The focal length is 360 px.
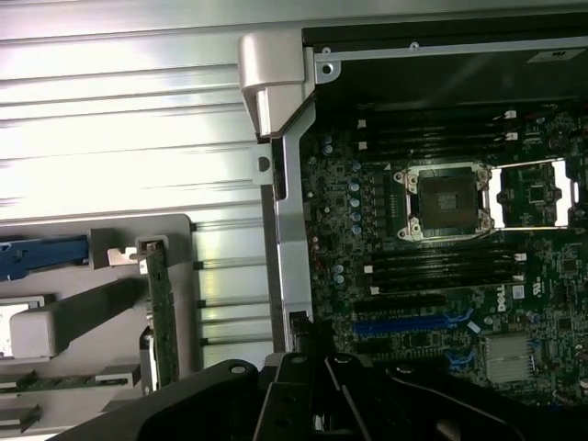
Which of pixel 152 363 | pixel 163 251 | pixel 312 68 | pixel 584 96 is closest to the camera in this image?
pixel 312 68

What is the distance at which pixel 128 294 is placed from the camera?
35.1cm

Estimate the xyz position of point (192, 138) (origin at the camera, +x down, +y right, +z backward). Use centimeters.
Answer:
(-8.8, -10.2, -36.5)

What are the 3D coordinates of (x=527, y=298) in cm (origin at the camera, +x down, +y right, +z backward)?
(7.3, 23.5, -35.8)

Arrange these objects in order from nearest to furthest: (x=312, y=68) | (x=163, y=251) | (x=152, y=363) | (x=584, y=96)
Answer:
(x=312, y=68) < (x=152, y=363) < (x=163, y=251) < (x=584, y=96)

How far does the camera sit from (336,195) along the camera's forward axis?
1.152 ft

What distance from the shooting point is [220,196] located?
0.37m

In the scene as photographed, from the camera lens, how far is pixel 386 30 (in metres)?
0.20

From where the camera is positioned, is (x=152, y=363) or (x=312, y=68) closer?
(x=312, y=68)

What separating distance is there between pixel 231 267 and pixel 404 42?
0.26 m

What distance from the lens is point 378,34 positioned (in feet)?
0.66

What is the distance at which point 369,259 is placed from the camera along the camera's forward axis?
341mm

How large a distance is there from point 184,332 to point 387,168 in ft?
0.85

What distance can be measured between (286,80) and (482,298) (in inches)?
11.45

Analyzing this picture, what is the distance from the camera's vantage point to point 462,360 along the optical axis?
0.35 meters

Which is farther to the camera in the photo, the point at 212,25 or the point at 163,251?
the point at 212,25

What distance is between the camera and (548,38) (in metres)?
0.20

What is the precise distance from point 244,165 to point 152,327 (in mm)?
174

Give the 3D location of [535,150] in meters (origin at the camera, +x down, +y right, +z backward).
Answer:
(-0.074, 0.239, -0.353)

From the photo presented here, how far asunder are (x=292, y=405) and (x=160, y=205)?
322 millimetres

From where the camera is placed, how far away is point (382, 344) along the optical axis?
0.36 meters

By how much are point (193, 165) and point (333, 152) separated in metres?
0.14

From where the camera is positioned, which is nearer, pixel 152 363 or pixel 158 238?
pixel 152 363
